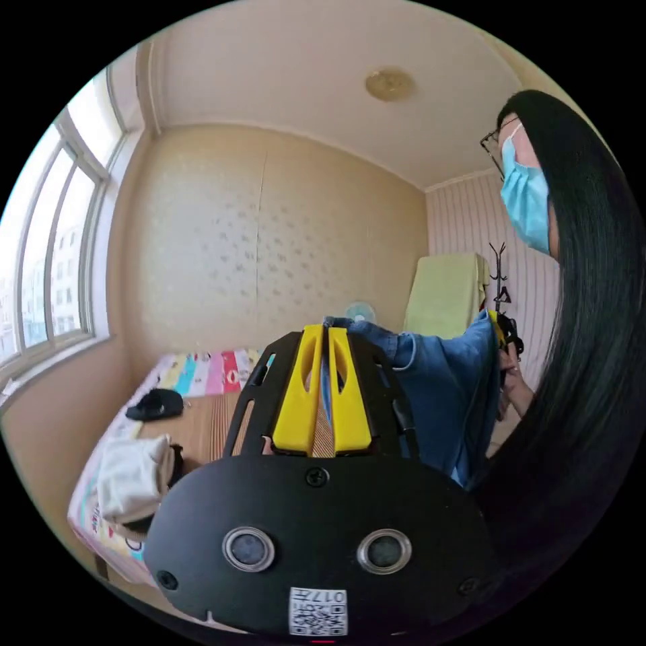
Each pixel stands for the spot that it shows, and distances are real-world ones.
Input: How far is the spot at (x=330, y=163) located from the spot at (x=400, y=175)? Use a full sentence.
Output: The distance of the spot at (x=330, y=163) from the spot at (x=400, y=175) is about 1.30 meters.
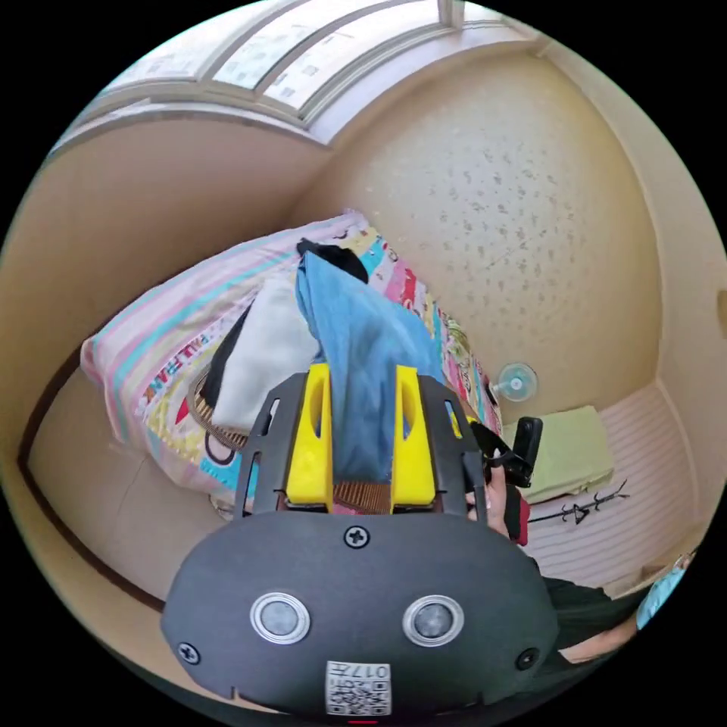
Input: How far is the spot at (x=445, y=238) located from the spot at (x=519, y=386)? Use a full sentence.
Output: The distance of the spot at (x=445, y=238) from the spot at (x=519, y=386) is about 1.46 meters.
